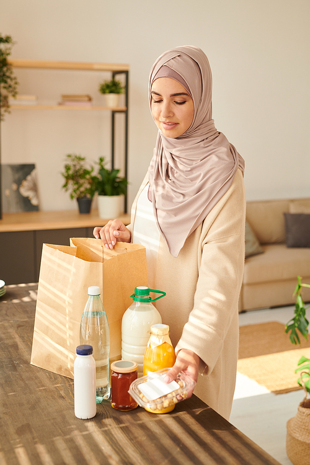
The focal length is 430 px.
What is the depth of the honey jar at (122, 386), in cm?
86.3
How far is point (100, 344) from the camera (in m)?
0.910
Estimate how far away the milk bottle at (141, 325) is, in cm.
93.2
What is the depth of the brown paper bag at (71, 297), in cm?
98.7
